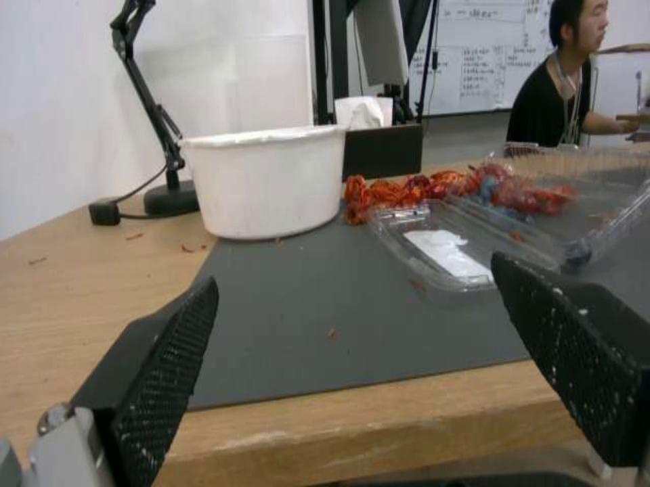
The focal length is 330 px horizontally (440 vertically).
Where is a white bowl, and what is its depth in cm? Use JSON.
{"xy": [267, 183], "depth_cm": 37.2}
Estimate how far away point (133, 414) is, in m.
0.070
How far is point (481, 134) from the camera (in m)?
2.738
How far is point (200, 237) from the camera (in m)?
0.442
